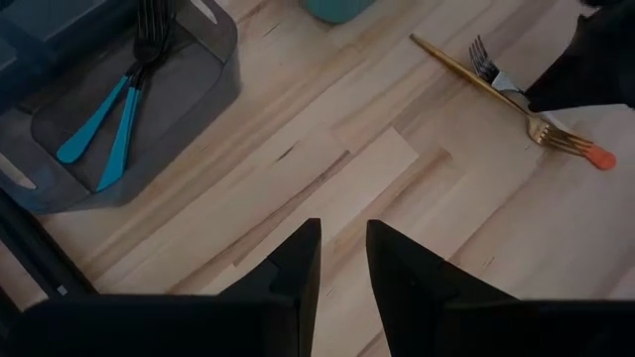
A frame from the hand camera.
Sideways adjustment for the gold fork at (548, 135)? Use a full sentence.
Relative to the jaws, the side-to-side position of the gold fork at (548, 135) is 23 cm to the right.

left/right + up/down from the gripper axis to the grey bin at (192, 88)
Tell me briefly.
Go 14 cm to the left and 3 cm up.

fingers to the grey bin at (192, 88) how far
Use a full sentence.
Measured at the fingertips, my distance to the grey bin at (192, 88) is 27 cm.

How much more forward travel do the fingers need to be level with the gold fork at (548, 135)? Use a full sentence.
For the fingertips to be even with the gold fork at (548, 135), the arm must advance 24 cm.

